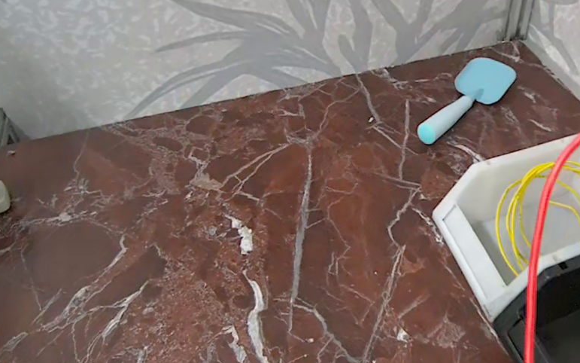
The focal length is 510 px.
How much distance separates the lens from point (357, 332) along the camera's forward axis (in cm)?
46.2

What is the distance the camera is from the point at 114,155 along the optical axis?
2.146ft

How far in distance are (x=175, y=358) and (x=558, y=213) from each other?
0.39 m

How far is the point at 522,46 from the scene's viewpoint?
2.375 feet

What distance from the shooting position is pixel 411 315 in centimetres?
46.3

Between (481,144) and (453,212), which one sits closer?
(453,212)

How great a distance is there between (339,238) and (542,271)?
0.21 m

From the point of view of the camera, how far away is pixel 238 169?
0.62 metres

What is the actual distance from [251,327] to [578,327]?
29.3cm

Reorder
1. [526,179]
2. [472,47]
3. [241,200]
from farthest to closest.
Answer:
[472,47], [241,200], [526,179]

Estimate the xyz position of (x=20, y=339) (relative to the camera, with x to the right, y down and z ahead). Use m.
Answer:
(-0.212, 0.120, 0.513)

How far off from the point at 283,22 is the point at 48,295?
0.40 metres

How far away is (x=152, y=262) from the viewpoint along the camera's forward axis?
0.55 m

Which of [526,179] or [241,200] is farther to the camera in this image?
[241,200]

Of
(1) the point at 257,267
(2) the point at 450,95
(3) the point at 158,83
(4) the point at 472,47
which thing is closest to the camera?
(1) the point at 257,267

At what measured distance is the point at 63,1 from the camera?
66.1cm

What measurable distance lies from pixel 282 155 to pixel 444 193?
7.70 inches

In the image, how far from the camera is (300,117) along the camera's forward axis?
0.66 metres

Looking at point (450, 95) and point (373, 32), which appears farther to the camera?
point (373, 32)

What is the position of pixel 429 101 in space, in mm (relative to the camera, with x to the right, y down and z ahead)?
(188, -100, 659)

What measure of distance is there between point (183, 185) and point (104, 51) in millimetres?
216

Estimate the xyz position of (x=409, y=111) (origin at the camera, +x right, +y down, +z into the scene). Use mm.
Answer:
(157, -85, 651)

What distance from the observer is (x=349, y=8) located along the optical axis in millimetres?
727
